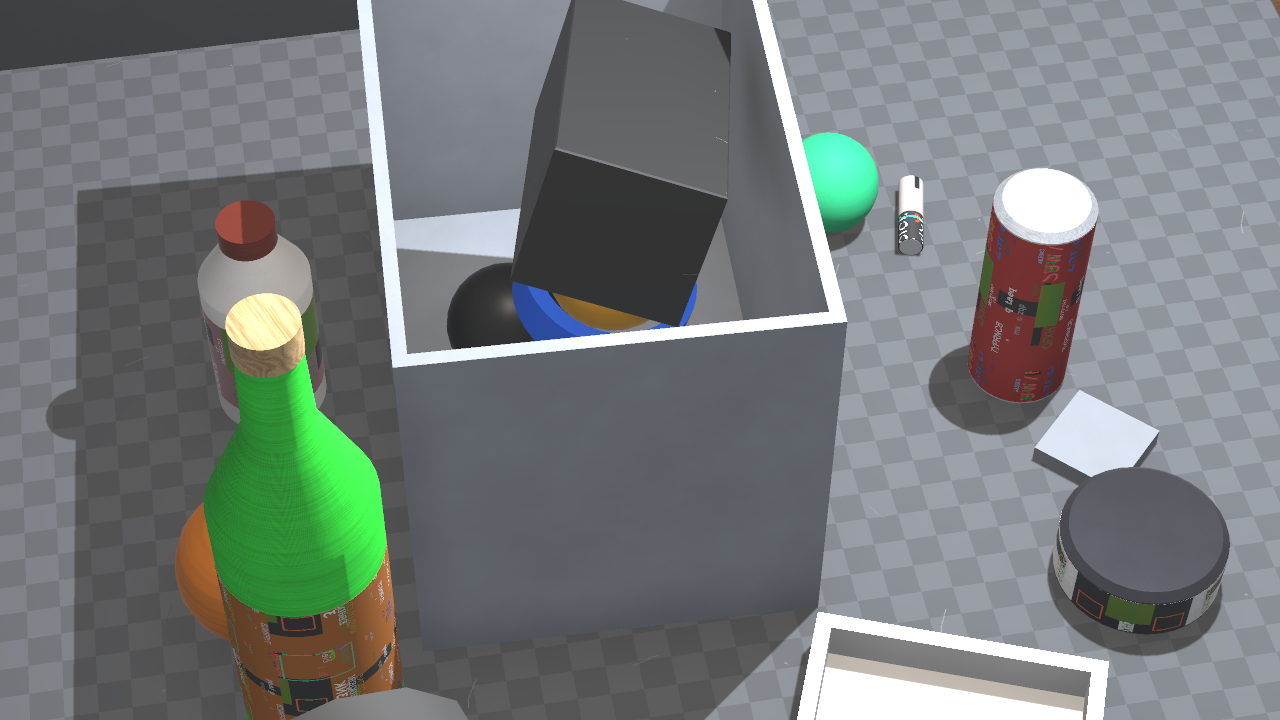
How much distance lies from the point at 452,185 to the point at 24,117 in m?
0.27

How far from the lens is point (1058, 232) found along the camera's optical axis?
1270 millimetres

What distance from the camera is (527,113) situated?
4.599ft

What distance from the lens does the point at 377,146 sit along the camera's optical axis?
1185 millimetres

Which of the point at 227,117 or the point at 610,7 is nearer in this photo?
the point at 610,7

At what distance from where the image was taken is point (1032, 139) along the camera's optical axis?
1501 millimetres

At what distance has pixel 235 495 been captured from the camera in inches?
41.89

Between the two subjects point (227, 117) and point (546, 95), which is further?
point (227, 117)

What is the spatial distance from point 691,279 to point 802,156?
7.7cm

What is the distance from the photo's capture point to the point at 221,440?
135.2 cm

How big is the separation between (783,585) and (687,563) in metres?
0.06

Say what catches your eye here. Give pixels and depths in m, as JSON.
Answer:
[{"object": "tile", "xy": [1094, 439], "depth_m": 1.344}]

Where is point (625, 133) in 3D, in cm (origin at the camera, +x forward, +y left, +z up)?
(117.8, 0.7, 10.5)

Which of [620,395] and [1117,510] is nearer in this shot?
[620,395]

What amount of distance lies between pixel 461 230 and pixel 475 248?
16mm

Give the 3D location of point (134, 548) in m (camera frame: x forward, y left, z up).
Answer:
(1.306, 0.260, -0.097)

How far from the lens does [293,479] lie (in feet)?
3.46

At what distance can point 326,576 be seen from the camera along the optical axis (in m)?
1.08
